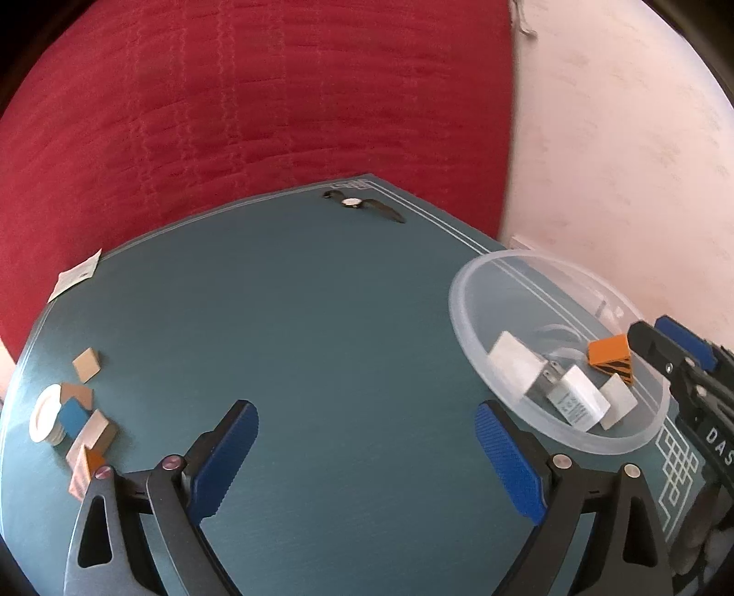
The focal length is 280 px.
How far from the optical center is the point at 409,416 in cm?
17.5

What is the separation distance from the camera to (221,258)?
33.0 centimetres

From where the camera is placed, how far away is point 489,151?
68.0cm

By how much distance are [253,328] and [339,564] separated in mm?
195

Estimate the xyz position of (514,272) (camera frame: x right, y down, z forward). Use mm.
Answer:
(155, -53, 270)

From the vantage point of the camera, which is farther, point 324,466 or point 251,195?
point 251,195

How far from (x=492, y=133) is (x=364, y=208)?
576 mm

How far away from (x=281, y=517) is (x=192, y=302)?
0.237 metres

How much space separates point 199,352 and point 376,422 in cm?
16.3

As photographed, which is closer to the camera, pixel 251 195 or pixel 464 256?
pixel 464 256

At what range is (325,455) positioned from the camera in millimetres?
155

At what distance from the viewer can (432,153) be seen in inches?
24.52

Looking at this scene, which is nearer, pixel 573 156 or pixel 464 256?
pixel 464 256

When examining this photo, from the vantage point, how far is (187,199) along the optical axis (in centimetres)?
45.3

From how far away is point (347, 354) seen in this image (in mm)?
215

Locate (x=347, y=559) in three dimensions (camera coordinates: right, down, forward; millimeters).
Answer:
(-11, 124, 109)

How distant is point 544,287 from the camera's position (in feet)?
0.900

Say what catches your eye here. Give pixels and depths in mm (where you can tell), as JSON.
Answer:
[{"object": "orange striped block", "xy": [608, 353], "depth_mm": 181}, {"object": "wristwatch", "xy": [363, 204], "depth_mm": 431}, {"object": "white charger", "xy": [578, 399], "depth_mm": 144}, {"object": "paper tag", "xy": [76, 275]}, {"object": "clear plastic bowl", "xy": [459, 294]}]
